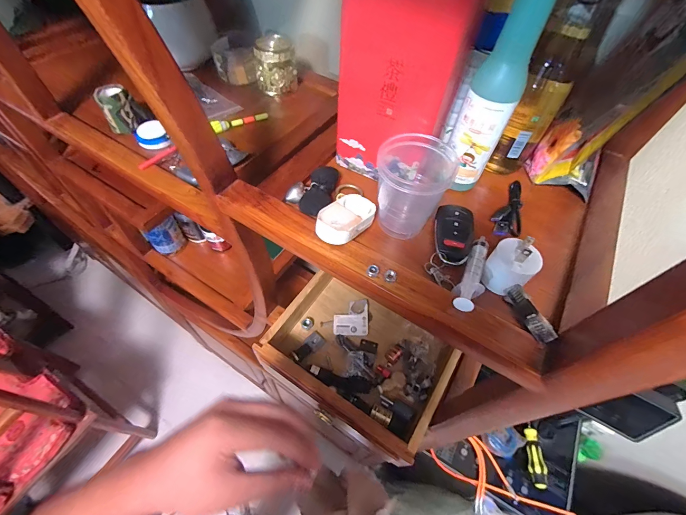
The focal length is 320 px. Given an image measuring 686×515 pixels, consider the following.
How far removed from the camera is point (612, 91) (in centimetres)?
34.8

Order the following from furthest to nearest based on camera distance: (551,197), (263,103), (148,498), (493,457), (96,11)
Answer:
(493,457) > (263,103) > (551,197) > (148,498) > (96,11)

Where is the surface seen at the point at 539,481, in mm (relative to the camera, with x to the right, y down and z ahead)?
(429, 489, 698)

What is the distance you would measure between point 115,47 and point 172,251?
61.3 cm

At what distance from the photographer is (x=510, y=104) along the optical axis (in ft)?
0.850

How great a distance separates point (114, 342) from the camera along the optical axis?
1.530m

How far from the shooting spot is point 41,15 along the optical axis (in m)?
0.637

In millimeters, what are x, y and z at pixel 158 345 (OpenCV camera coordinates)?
(-936, 445, 1617)

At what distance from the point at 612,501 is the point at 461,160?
46.71 inches

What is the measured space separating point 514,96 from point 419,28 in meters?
0.095

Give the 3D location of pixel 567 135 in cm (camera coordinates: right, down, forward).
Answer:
(21.2, -11.5, 30.3)

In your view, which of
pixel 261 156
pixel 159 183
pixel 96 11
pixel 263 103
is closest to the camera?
pixel 96 11

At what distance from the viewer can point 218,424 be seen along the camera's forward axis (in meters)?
0.242

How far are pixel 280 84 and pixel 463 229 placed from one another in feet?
1.308

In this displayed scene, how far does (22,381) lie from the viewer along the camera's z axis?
3.113 feet

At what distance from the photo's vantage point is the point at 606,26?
13.87 inches

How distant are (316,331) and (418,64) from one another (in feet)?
1.241

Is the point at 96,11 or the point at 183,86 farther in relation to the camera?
the point at 183,86

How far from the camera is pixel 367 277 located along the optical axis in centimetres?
26.2

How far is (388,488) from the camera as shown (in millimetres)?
1044

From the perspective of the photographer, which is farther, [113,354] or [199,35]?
[113,354]

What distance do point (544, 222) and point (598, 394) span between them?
182mm

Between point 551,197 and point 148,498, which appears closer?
point 148,498
